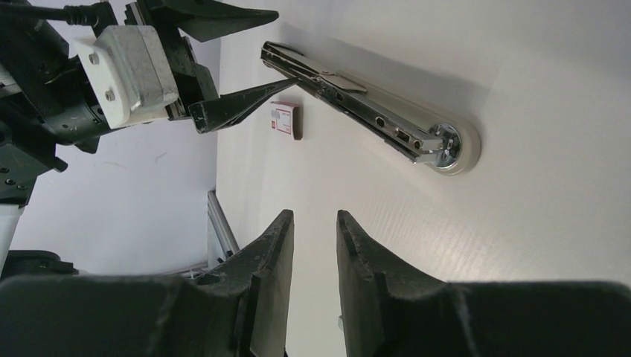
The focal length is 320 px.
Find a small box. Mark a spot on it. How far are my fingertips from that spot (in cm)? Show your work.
Where the fingertips would meet: at (314, 215), depth: about 14.9 cm
Small box: at (286, 111), depth: about 37.3 cm
Forward = object depth - fingertip depth = 37.3 - 14.9 = 22.4 cm
Right of the fingertips: about -3.6 cm
Down from the fingertips: about -9.6 cm
Distance = sqrt(forward^2 + right^2 + down^2) = sqrt(22.4^2 + (-3.6)^2 + (-9.6)^2) = 24.6 cm
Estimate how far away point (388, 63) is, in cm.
24.0
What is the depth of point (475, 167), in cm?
19.0
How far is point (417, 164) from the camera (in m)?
0.23
